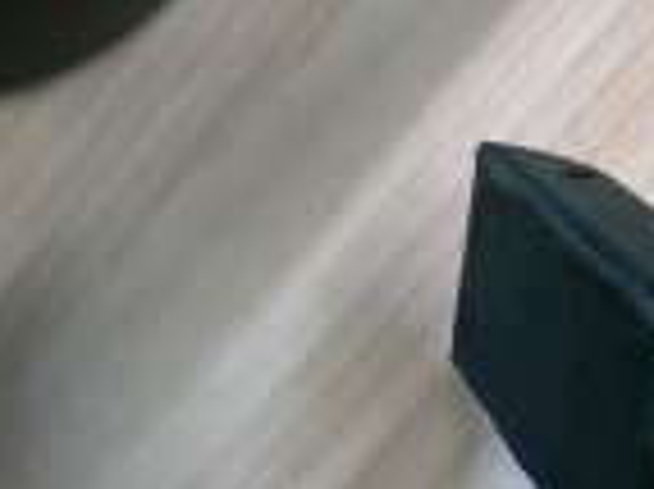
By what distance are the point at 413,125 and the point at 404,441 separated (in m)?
0.039

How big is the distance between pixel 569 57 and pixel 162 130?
0.053 metres

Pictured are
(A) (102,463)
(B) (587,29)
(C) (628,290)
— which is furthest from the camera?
(B) (587,29)

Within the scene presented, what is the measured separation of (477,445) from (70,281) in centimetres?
4.8

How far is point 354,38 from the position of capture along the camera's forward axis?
0.129 metres

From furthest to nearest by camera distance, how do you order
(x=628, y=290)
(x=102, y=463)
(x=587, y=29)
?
1. (x=587, y=29)
2. (x=102, y=463)
3. (x=628, y=290)

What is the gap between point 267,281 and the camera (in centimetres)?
11.3

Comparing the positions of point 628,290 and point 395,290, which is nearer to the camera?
point 628,290

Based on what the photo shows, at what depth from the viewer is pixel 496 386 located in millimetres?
107

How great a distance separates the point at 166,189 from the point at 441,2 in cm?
4.5

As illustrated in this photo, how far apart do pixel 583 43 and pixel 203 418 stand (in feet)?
0.228

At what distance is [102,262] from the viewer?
111mm

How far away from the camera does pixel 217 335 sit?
0.360 feet

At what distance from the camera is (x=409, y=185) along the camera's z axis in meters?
0.122

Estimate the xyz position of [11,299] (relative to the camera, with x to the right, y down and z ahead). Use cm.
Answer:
(-3.5, 0.6, 10.7)

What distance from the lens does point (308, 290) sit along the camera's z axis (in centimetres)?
11.4

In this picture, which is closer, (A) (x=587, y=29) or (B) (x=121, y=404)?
(B) (x=121, y=404)

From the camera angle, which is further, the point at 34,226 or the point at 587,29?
the point at 587,29

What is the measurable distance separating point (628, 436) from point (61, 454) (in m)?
0.055

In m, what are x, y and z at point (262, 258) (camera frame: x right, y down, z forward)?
(-0.008, 0.002, 0.115)

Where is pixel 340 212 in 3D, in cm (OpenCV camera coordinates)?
(0.1, -0.4, 11.9)

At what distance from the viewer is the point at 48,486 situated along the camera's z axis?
10.0 centimetres

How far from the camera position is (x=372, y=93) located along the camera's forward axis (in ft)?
0.414
